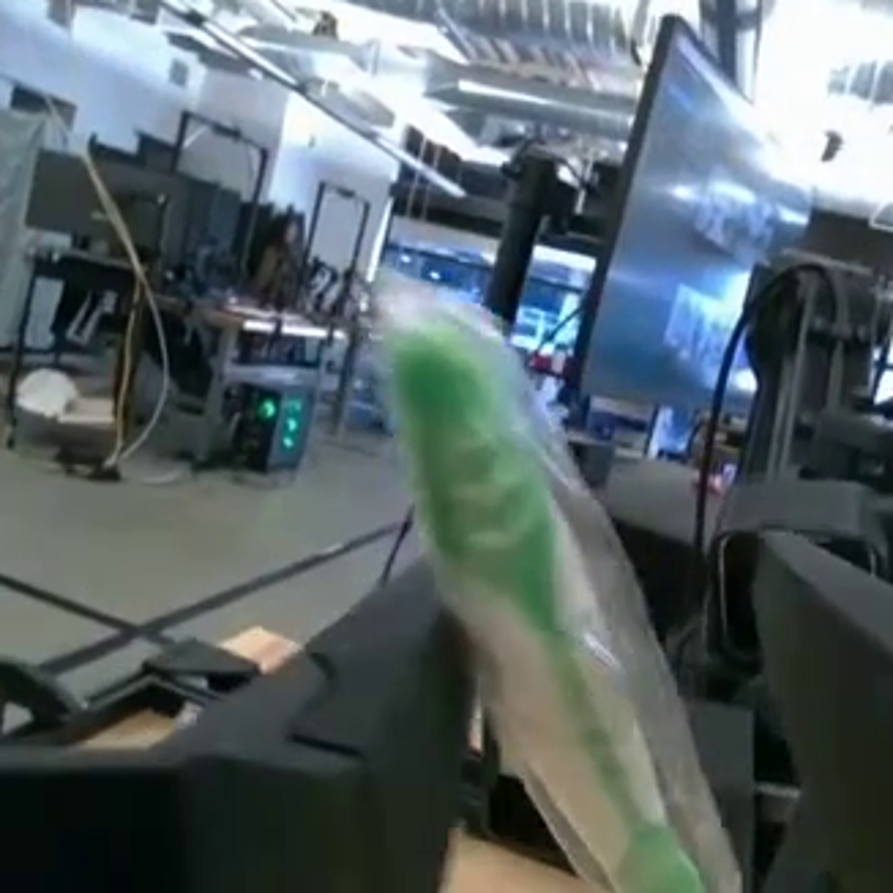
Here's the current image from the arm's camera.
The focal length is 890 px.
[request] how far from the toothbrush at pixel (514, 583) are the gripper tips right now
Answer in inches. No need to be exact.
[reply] 1 in
